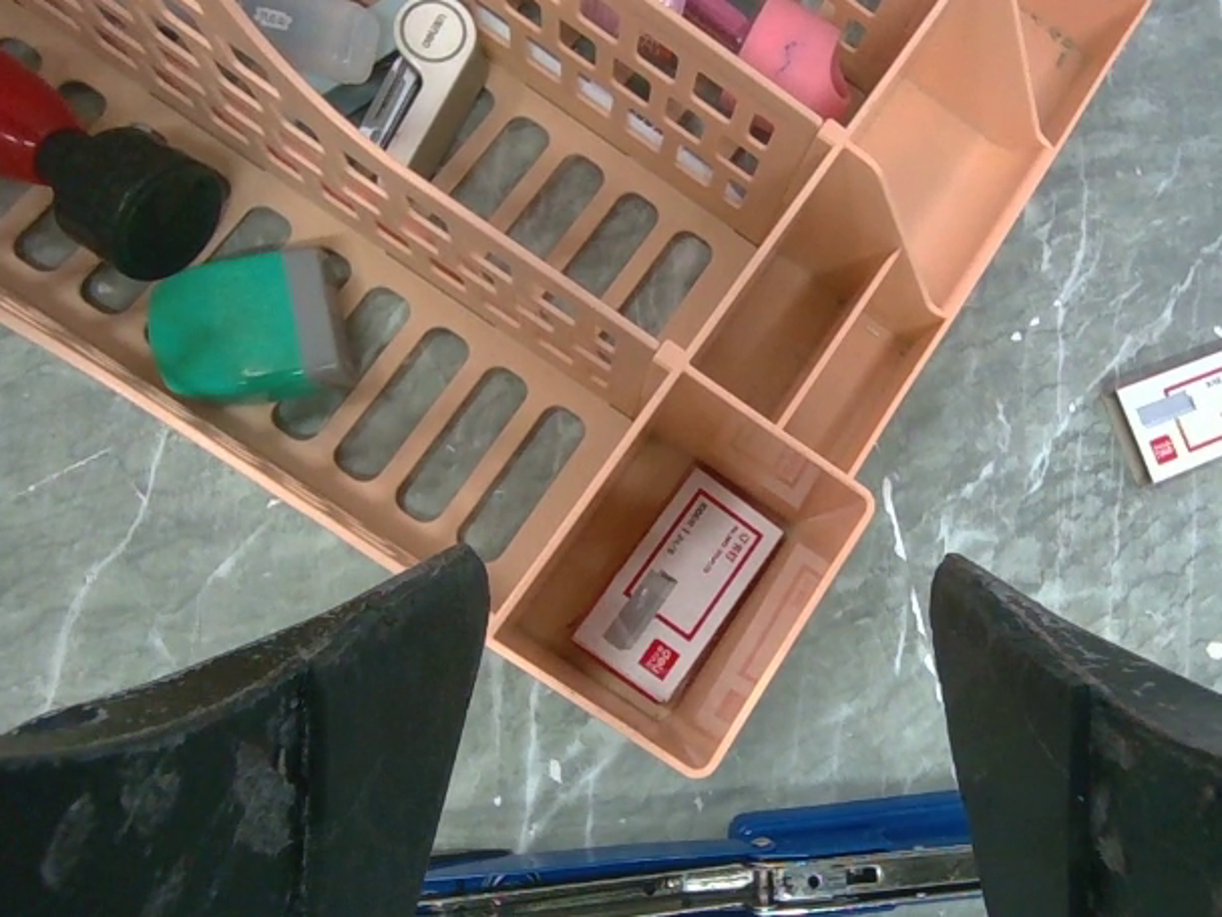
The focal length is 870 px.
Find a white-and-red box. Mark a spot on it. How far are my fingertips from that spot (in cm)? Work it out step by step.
Where the fingertips would meet: at (705, 566), depth ≈ 14.9 cm
White-and-red box: at (680, 584), depth ≈ 28.3 cm
Ahead = object depth − fingertip depth = 28.3 − 14.9 = 13.4 cm
Right of the fingertips ≈ -1.4 cm
Down from the fingertips ≈ 2.2 cm
Straight-line distance = √(ahead² + right² + down²) = √(13.4² + (-1.4)² + 2.2²) = 13.7 cm
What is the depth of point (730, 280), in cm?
31.7
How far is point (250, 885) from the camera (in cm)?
7.7
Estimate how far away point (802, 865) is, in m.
0.267
